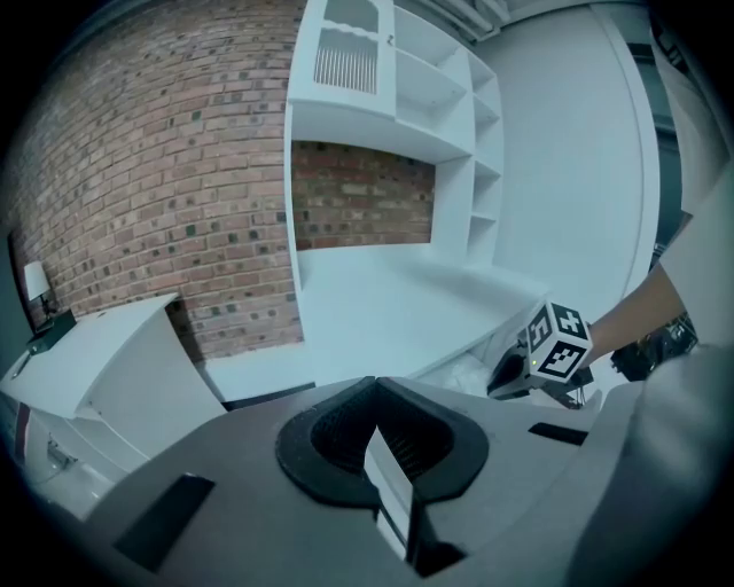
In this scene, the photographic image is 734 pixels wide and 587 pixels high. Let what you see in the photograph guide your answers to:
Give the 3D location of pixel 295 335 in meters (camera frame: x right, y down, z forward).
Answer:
(-0.397, 0.221, 0.850)

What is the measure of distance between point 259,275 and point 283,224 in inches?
9.54

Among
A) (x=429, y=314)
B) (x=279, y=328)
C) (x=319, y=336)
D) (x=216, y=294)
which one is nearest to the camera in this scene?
(x=319, y=336)

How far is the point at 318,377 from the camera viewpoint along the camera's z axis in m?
0.216

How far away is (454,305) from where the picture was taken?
423mm

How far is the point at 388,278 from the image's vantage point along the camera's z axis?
597 mm

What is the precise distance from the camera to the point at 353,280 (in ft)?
1.871

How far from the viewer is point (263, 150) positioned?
1.615 feet

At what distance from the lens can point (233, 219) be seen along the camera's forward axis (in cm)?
54.3

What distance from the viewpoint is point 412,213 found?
2.909ft

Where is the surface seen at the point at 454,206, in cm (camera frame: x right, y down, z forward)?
(38.7, -40.3, 72.0)

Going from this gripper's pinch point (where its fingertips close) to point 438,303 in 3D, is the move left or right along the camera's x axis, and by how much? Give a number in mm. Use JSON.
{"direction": "right", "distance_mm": 164}

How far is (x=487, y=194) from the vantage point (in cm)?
77.7

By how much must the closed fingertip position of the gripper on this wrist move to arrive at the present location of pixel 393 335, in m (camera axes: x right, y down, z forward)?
(0.032, 0.024, 0.199)

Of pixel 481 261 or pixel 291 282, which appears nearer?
pixel 291 282

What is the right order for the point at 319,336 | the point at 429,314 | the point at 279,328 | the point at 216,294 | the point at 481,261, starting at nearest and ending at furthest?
the point at 319,336, the point at 429,314, the point at 216,294, the point at 279,328, the point at 481,261

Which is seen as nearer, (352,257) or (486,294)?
(486,294)

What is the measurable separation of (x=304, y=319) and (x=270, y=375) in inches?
30.36

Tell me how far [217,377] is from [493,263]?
1659 mm

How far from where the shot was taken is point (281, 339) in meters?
0.822

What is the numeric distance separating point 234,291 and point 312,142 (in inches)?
27.75

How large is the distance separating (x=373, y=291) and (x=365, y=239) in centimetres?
42.8

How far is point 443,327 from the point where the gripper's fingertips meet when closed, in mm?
263

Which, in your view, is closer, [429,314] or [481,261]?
[429,314]

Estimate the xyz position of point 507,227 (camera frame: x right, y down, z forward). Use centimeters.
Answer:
(73.4, -35.5, 77.0)

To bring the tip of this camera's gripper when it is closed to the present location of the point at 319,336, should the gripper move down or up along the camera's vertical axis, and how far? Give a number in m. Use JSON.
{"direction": "down", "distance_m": 0.024}

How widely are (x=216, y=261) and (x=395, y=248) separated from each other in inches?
31.10
